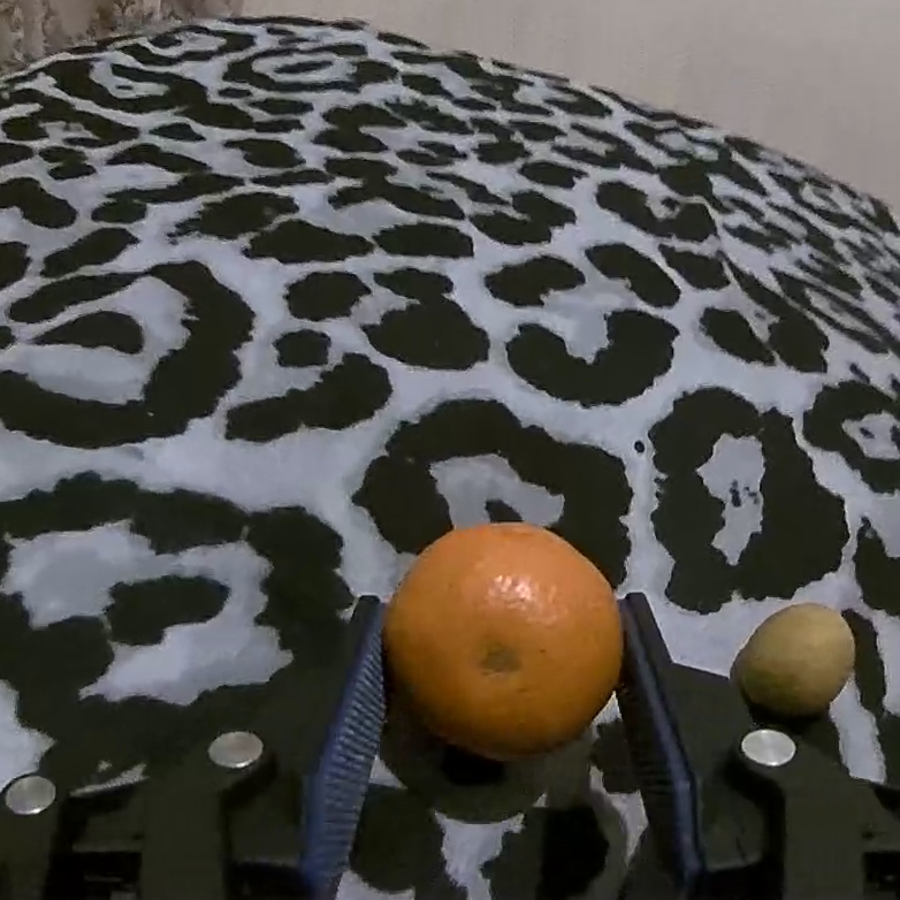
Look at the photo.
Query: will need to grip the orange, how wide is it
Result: 0.037 meters
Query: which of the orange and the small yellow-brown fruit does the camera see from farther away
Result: the small yellow-brown fruit
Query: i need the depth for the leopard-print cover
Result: 0.160 meters
